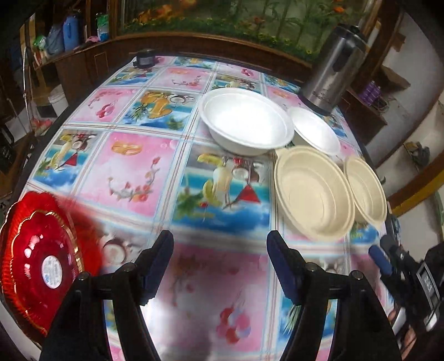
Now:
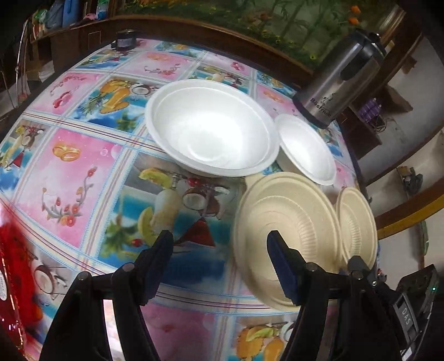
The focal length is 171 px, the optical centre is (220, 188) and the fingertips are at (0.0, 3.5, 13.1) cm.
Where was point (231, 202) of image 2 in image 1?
[267, 172]
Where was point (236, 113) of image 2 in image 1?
[257, 109]
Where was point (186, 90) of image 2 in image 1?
[219, 97]
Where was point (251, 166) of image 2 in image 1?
[276, 144]
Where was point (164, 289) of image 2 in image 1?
[227, 239]
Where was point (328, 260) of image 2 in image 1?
[345, 212]
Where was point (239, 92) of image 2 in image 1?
[255, 93]
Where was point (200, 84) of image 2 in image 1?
[228, 91]
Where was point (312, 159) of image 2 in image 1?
[320, 138]
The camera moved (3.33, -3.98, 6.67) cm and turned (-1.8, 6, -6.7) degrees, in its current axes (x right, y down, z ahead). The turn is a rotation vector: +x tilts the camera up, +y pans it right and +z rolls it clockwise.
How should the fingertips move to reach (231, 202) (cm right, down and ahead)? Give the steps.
Match in image 1: (267, 172)
Lens distortion: small
Without the rotation = (267, 172) rotated by (1.8, -6, 6.7) degrees = (250, 171)
Disparity in y = 171 - 202 = -31 px
Pixels from centre = 171 - 188 = -17 px
Depth = (focal length * move down - pixels from centre * move ahead) / disparity = (171 * (-3.98) - (-17) * 6.67) / (-31) = (-680.58 - (-113.39)) / (-31) = -567.19 / (-31) = 18.3 cm
Right of the camera: about 1.3 cm
Down from the camera: about 1.6 cm
From the fingertips = (right, down, depth) - fingertips = (1.3, 1.6, 18.3) - (0.0, 3.5, 13.1) = (1.3, -1.9, 5.2) cm
Is that point where the fingertips would close? no
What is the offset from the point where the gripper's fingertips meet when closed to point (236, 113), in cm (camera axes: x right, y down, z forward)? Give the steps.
Match in image 1: (257, 109)
Lens distortion: too large to triangulate
Depth by eye: about 21.5 cm
Right of the camera: about 2.2 cm
Down from the camera: about -10.1 cm
From the fingertips = (right, down, depth) - fingertips = (2.2, -10.1, 21.5) - (0.0, 3.5, 13.1) = (2.2, -13.6, 8.4) cm
Is that point where the fingertips would close? no
